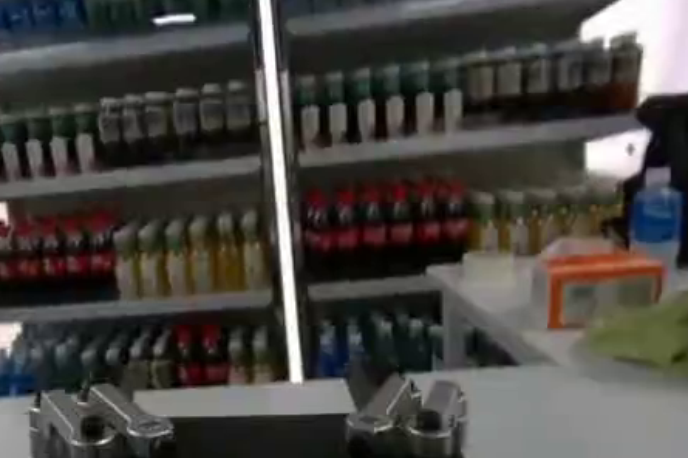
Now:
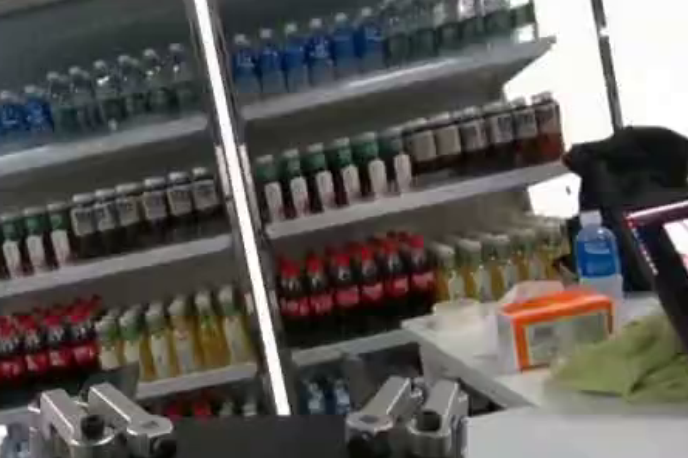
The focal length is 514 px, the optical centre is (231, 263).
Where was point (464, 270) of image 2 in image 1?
[502, 221]
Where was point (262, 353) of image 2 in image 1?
[278, 283]
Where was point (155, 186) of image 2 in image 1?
[187, 97]
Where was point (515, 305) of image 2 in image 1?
[556, 260]
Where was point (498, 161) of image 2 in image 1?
[560, 108]
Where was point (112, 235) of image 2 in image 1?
[138, 146]
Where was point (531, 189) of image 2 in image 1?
[588, 144]
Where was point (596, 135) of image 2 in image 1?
[678, 85]
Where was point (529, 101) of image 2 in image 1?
[608, 43]
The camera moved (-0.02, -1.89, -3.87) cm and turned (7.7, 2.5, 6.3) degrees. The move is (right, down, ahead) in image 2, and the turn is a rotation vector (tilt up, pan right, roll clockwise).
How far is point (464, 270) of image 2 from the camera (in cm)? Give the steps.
Same point in image 1: (502, 221)
Lens distortion: small
With the camera's turn undone = (502, 221) rotated by (-7.7, -2.5, -6.3) degrees = (470, 263)
Disparity in y = 263 − 270 = -7 px, too small to triangulate
Estimated depth ≈ 139.0 cm
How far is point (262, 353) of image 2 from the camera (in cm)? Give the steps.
Same point in image 1: (278, 283)
Lens distortion: small
With the camera's turn undone = (278, 283) rotated by (-7.7, -2.5, -6.3) degrees = (262, 349)
Disparity in y = 349 − 353 = -4 px, too small to triangulate
Estimated depth ≈ 131.0 cm
